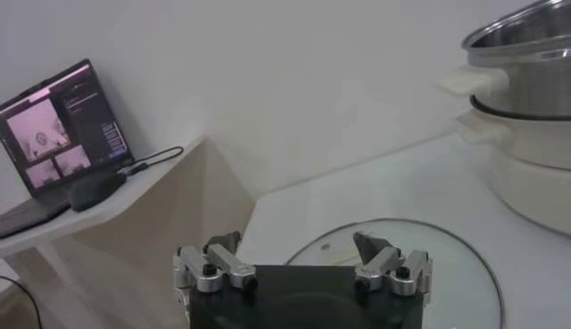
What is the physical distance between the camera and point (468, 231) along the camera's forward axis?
38.6 cm

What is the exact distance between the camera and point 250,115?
70.0 centimetres

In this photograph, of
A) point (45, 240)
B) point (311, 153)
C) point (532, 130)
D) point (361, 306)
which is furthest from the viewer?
point (311, 153)

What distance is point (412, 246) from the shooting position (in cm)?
40.4

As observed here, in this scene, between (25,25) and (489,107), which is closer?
(489,107)

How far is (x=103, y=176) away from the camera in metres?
0.490

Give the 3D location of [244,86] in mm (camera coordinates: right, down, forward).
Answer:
(-99, -183, 676)

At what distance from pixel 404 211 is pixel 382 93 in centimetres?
28.1

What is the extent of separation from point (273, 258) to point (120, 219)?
1.968ft

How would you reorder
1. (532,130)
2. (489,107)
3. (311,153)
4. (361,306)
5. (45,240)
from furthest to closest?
(311,153)
(45,240)
(489,107)
(532,130)
(361,306)

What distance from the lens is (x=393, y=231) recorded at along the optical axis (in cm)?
44.8

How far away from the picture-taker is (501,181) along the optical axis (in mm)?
372

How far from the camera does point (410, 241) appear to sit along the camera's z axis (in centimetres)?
41.2

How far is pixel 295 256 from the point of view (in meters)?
0.490

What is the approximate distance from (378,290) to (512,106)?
264 millimetres

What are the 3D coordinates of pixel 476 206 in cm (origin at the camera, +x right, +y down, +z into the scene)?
(27.3, 5.9, 41.8)

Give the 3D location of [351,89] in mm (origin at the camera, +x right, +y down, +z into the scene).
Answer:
(142, -167, 644)

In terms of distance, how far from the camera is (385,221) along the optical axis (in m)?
0.474

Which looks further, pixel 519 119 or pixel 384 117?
pixel 384 117

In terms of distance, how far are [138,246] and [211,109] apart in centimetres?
51.2

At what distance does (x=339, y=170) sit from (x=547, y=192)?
0.429 m

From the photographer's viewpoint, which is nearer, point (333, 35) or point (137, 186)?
point (137, 186)

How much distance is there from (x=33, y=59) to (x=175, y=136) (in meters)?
0.395
